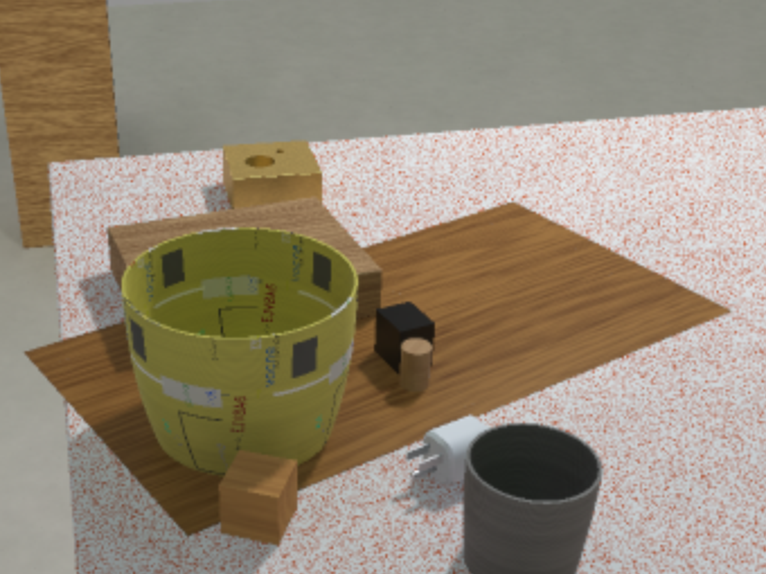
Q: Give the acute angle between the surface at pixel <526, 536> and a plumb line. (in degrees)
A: 3
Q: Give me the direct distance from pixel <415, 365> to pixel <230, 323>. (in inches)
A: 5
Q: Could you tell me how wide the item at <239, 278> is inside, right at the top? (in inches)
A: 5
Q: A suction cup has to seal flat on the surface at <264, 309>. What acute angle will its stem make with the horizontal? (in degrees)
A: 7
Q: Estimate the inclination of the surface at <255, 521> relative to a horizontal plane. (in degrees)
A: 90
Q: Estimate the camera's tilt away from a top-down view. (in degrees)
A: 62
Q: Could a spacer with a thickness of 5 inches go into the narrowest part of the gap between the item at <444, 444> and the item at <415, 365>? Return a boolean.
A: False
